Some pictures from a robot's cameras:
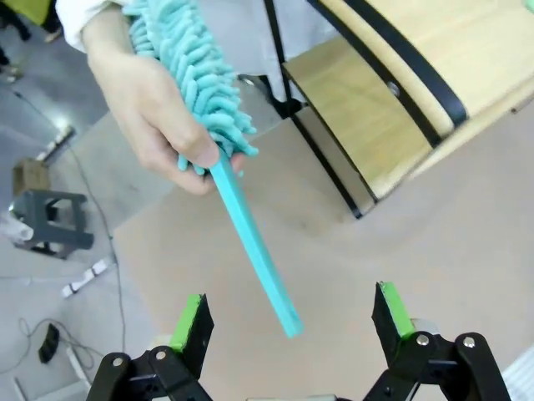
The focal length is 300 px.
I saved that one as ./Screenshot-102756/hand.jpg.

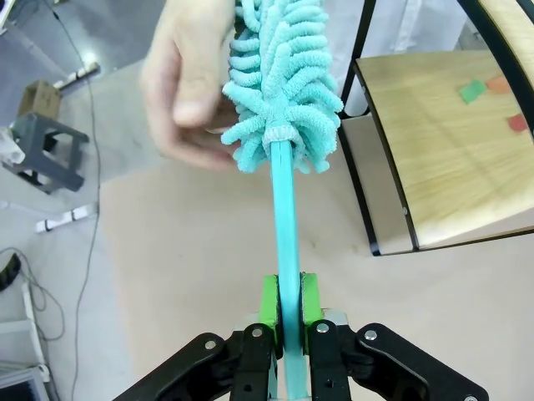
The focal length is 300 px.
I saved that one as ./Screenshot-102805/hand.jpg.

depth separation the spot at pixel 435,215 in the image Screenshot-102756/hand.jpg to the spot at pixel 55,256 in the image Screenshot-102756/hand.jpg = 104 cm
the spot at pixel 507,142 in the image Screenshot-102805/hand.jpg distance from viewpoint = 25 cm
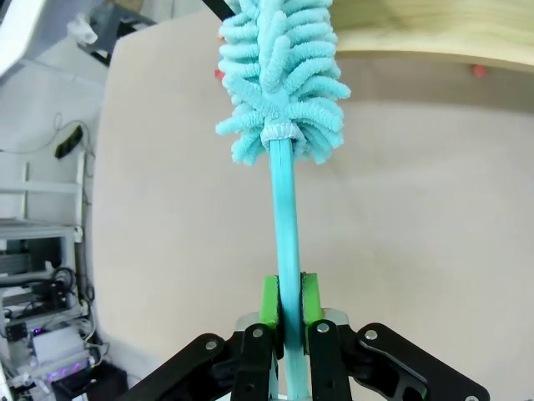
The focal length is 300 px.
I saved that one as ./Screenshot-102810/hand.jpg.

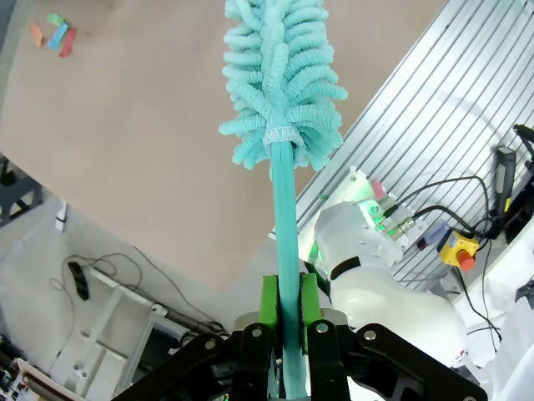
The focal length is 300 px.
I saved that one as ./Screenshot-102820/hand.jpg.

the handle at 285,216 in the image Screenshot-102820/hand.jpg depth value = 13 cm
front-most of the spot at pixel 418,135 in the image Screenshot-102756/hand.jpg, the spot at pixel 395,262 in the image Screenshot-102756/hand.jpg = The spot at pixel 418,135 in the image Screenshot-102756/hand.jpg
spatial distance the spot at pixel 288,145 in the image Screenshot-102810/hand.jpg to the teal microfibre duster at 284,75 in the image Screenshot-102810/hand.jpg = 3 cm
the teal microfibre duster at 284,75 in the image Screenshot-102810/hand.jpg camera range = 13 cm
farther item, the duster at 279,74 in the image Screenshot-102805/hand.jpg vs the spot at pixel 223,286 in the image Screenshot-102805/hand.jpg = The spot at pixel 223,286 in the image Screenshot-102805/hand.jpg
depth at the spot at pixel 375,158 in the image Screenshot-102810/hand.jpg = 35 cm
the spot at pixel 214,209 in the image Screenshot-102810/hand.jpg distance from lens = 42 cm
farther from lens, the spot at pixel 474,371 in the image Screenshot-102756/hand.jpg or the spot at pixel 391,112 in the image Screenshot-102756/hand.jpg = The spot at pixel 391,112 in the image Screenshot-102756/hand.jpg
